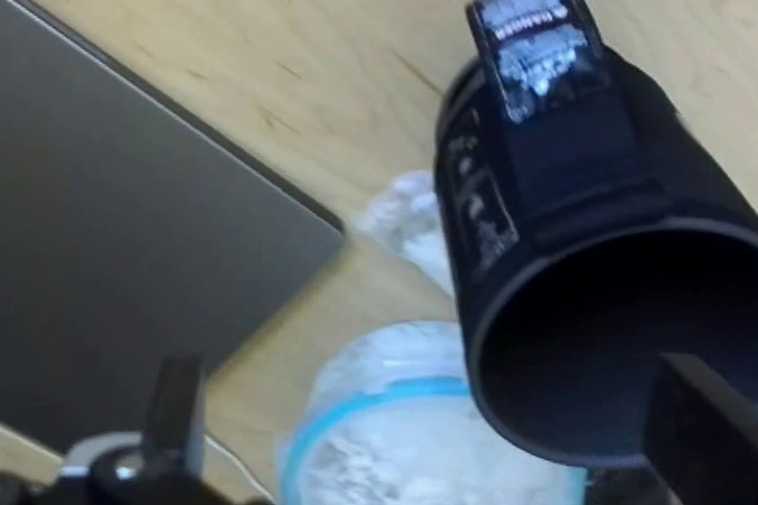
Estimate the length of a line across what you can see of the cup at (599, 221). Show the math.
Physical span: about 10.0 cm
Edge pixels: (462, 329), (699, 143)
Span in pixels = sqrt((699 - 462)^2 + (329 - 143)^2) = 301 px
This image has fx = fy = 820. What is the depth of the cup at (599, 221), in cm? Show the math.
Depth = focal length * physical span / span in pixels = 820 * 10.0 / 301 = 27.2 cm
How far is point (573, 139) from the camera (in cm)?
25.7
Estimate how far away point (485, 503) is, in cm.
44.9
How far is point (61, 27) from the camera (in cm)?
38.0
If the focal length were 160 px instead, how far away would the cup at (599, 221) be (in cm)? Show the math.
Depth = focal length * physical span / span in pixels = 160 * 10.0 / 301 = 5.3 cm
